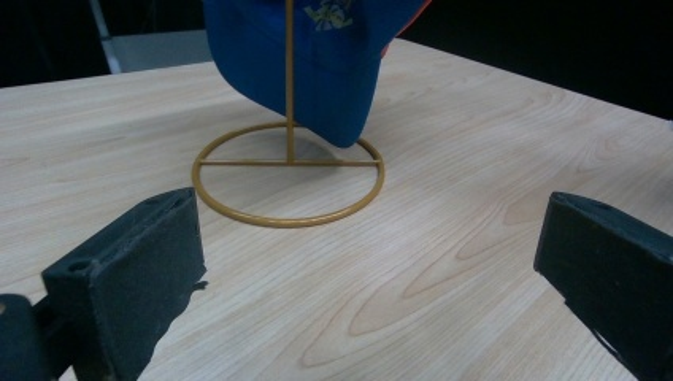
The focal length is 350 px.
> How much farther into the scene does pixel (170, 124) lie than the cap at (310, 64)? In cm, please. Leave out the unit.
9.9
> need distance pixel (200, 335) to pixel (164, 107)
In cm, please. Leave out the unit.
29.9
